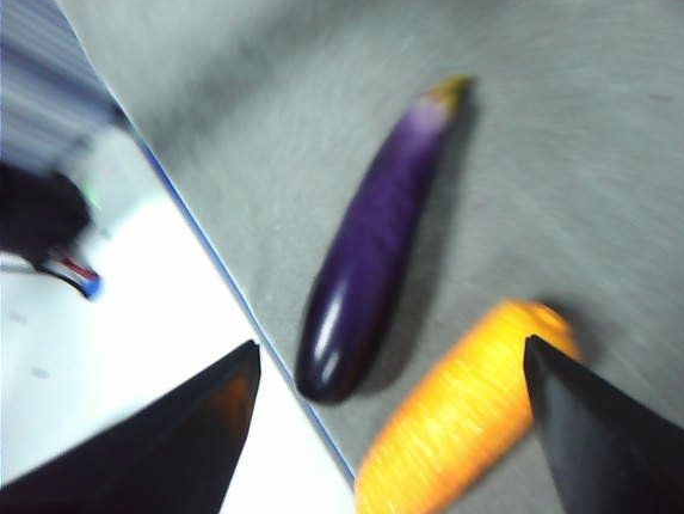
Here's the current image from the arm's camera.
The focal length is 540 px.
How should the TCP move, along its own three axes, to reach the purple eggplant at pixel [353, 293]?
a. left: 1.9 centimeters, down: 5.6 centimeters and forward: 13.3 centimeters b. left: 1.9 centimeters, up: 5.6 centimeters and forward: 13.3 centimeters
a. left: 1.9 centimeters, down: 5.6 centimeters and forward: 13.3 centimeters
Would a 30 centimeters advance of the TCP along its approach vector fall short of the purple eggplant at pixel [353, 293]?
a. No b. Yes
a. No
